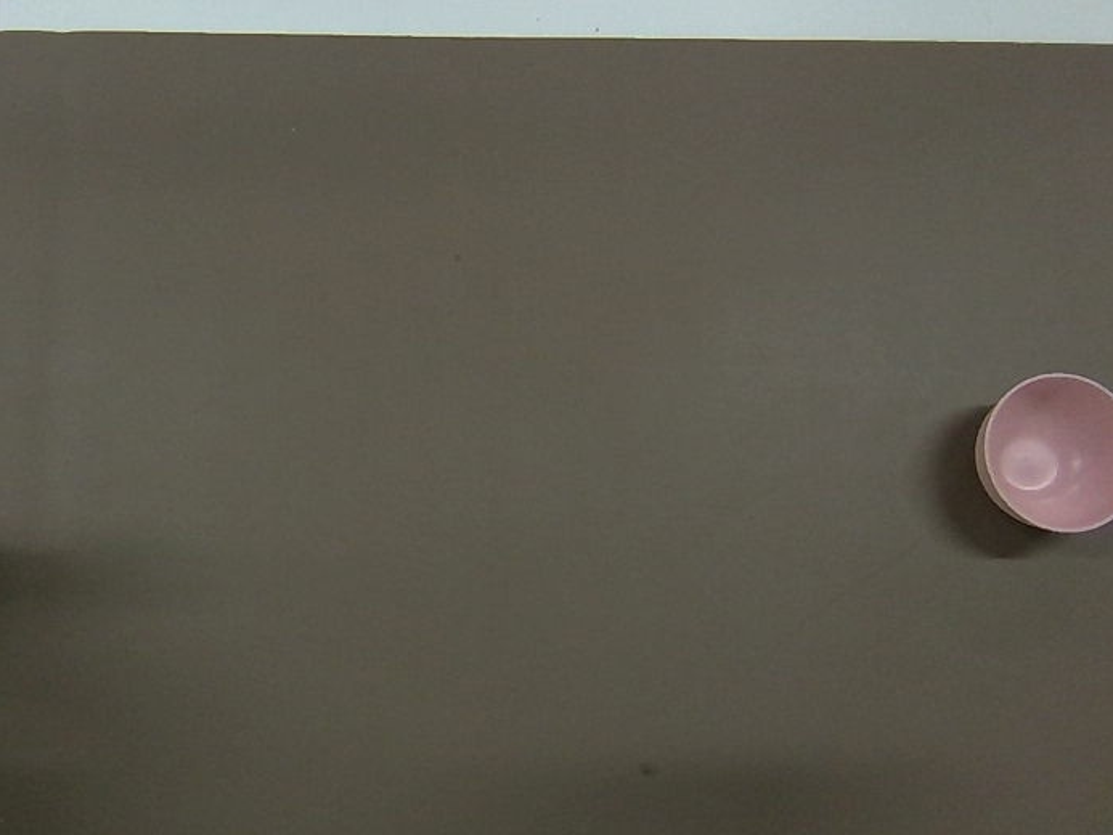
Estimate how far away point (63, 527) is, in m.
0.867
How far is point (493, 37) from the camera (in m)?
0.935
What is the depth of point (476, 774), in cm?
84.9
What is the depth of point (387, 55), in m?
0.929
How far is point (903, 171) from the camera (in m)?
0.922
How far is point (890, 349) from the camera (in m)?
0.899
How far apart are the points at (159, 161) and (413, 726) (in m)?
0.507
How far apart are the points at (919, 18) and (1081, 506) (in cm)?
43.2
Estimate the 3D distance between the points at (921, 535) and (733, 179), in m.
0.330
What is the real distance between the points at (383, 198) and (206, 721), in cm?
44.5
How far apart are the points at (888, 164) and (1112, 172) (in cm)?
18.8
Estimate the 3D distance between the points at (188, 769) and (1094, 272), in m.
0.832
